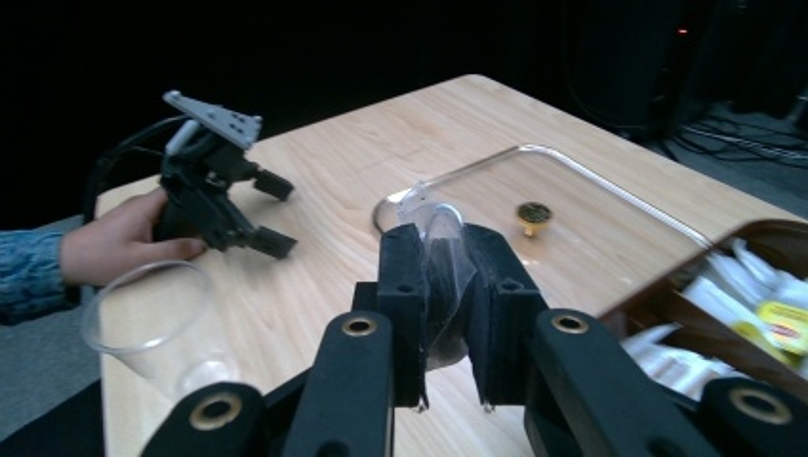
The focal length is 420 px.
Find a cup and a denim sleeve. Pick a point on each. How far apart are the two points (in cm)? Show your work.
Cup: at (149, 324), depth: about 34.9 cm
Denim sleeve: at (31, 286), depth: about 33.9 cm
Difference in the image plane: about 9.8 cm
Depth difference = 34.9 - 33.9 = 1.0 cm
Total distance = sqrt(difference in the image plane^2 + depth difference^2) = sqrt(9.8^2 + 1.0^2) = 9.9 cm
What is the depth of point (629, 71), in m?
1.52
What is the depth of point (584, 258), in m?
0.38
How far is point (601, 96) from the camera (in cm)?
161.7
